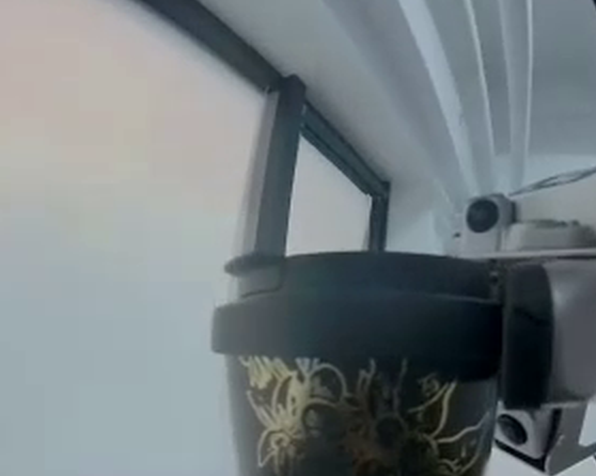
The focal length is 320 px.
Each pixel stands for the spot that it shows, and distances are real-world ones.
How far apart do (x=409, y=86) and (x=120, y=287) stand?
138.3cm

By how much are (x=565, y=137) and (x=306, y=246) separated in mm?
2632

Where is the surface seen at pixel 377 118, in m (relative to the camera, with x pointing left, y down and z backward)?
(-0.313, -0.513, -1.378)

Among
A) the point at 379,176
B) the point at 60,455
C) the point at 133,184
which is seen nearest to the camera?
the point at 60,455

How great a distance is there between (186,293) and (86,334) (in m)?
0.289

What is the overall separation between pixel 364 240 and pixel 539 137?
206.6cm

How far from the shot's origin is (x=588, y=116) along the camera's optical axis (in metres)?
2.253

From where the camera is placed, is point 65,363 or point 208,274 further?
point 208,274

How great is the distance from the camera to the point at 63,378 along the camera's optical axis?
0.577 m

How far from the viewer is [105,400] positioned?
63.5 cm

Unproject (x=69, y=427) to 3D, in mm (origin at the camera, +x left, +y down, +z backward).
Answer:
(513, 357, -554)

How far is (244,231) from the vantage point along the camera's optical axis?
3.547ft

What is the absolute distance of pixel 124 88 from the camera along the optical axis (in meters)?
0.792

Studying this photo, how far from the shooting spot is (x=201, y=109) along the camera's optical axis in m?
0.987

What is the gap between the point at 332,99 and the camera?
4.293 ft

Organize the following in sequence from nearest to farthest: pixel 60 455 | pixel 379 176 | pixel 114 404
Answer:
pixel 60 455 < pixel 114 404 < pixel 379 176

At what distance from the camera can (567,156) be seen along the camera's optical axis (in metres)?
2.311

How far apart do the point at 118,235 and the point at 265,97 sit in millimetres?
736

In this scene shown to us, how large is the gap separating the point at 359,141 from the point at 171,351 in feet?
4.039

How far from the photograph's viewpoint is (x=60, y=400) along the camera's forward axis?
558 millimetres

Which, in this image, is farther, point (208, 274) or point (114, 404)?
point (208, 274)

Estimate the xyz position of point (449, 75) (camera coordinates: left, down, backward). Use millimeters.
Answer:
(-603, -731, -1318)

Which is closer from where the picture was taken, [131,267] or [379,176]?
[131,267]
